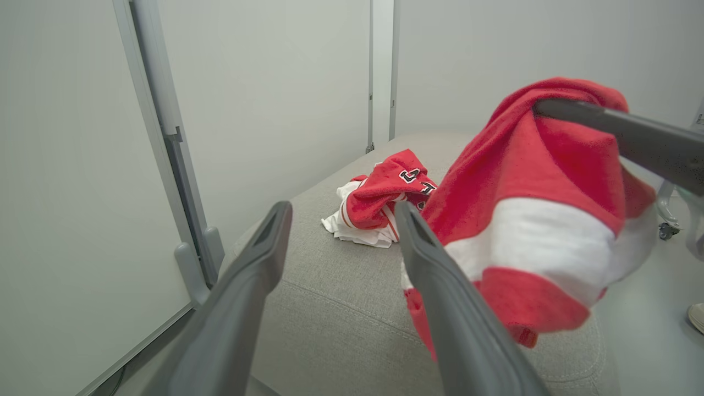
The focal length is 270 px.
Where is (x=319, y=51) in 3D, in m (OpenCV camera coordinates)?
(-0.119, -0.506, 0.974)

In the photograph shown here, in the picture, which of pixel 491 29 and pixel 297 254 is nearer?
pixel 297 254

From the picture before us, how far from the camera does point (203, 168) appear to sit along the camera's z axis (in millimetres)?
645

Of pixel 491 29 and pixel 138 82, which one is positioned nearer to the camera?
pixel 138 82

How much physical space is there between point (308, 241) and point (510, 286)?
351mm

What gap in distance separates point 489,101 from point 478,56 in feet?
0.61

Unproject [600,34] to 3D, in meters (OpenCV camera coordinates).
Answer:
(0.839, -0.527, 0.864)

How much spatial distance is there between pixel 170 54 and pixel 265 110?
289 millimetres

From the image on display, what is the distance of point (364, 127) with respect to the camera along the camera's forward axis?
1437 millimetres

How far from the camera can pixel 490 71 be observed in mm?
1076

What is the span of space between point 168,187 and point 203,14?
1.272ft

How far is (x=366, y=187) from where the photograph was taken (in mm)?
376

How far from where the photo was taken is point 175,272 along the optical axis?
62.2cm

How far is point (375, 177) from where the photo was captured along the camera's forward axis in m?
0.38

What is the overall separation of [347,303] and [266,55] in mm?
716

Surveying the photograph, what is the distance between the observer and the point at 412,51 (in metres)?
1.21

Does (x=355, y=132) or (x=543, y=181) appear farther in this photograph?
(x=355, y=132)

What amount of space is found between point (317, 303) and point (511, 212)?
0.29 meters

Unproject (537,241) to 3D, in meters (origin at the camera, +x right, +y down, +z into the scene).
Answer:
(0.067, 0.019, 0.097)

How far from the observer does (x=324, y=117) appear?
108.0cm

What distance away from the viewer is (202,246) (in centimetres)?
68.4

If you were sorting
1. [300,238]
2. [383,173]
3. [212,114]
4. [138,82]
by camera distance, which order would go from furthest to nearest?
[212,114]
[138,82]
[300,238]
[383,173]

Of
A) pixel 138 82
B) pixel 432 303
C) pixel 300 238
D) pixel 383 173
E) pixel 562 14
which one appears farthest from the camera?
pixel 562 14
